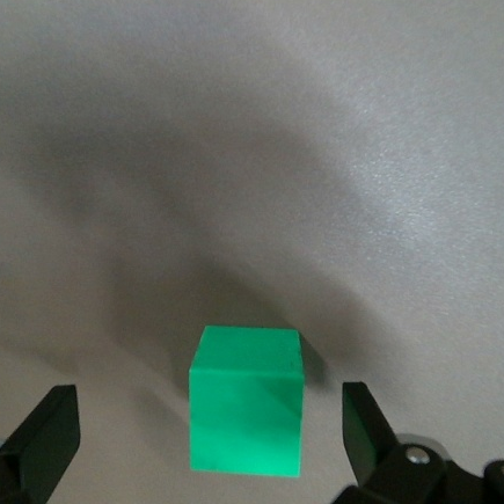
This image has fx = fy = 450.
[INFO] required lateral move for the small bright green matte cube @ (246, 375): right
